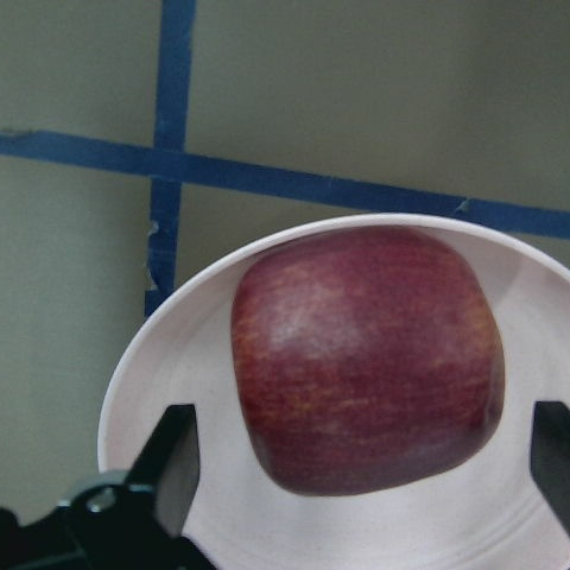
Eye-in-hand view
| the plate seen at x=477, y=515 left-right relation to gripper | right |
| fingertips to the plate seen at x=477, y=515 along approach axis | 0.07 metres |
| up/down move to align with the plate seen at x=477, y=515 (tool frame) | 0.08 metres down |
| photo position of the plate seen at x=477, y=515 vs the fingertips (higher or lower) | lower |
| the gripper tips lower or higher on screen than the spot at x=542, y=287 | lower |
